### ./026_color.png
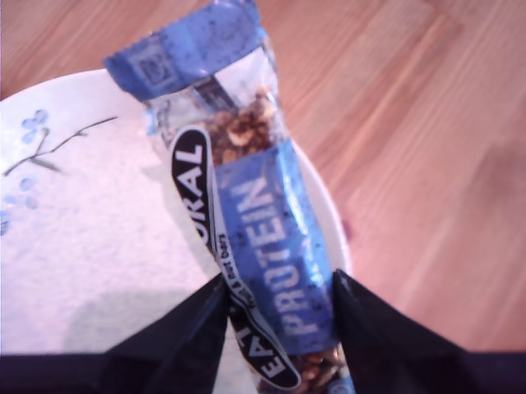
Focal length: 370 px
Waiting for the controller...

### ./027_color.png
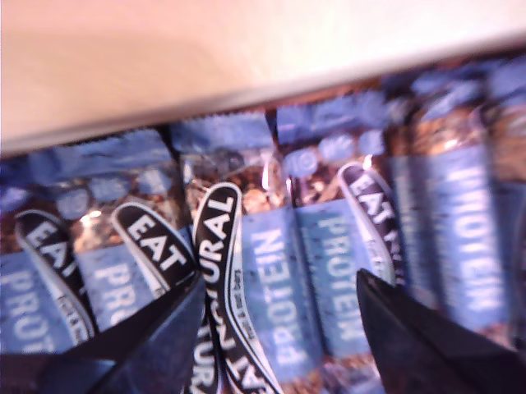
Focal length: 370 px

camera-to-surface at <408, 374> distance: 3.7in
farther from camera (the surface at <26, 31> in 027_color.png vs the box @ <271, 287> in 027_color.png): the box @ <271, 287> in 027_color.png
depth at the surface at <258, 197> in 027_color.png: 5.2in
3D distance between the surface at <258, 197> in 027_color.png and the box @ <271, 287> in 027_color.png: 1.3in
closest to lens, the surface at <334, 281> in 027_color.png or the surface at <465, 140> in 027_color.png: the surface at <465, 140> in 027_color.png
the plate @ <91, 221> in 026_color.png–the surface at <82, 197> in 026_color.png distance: 0.5in
